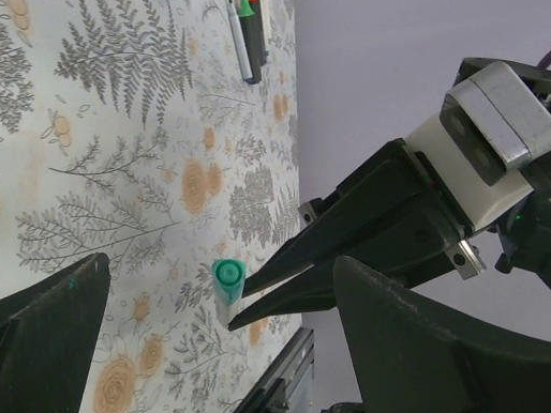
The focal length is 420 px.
Hey, how wide's the teal cap seen at (228, 272)?
[1] 2.3cm [2] 1.2cm
2

closer one? the teal cap seen at (228, 272) / the white pen seen at (243, 58)
[1] the teal cap [2] the white pen
1

How distant is the teal cap seen at (228, 272) from the white pen seen at (243, 58)?
[1] 35.9cm [2] 182.5cm [3] 106.1cm [4] 61.7cm
1

